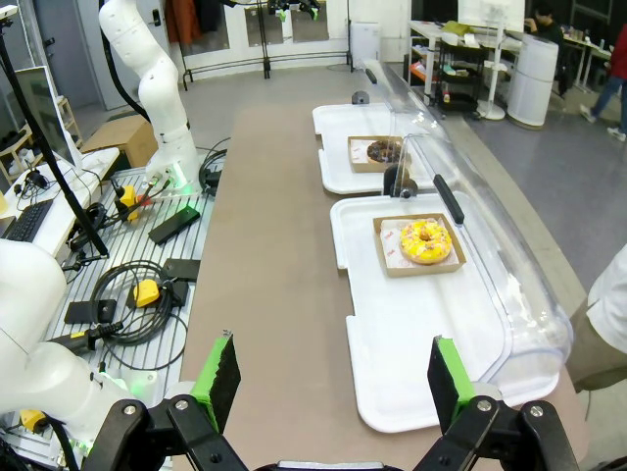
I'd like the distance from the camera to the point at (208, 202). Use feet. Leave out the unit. 3.4
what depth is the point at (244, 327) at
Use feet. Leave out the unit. 1.8
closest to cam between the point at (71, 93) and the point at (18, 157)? point at (18, 157)
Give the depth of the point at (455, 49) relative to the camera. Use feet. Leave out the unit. 8.7
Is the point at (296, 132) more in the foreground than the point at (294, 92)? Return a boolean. True
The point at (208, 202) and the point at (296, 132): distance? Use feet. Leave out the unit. 1.1
